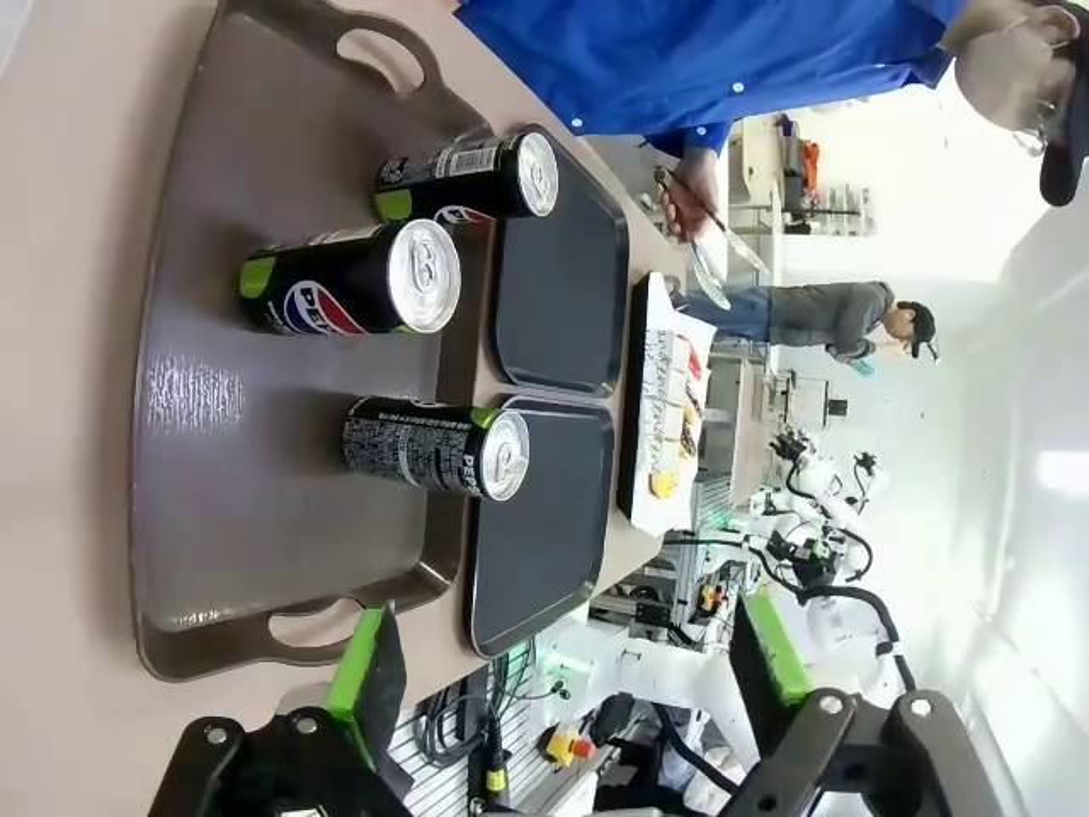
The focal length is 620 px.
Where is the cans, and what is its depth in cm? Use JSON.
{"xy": [436, 448], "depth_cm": 34.1}
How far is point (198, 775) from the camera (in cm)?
7.5
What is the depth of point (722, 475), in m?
2.601
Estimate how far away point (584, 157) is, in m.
0.719
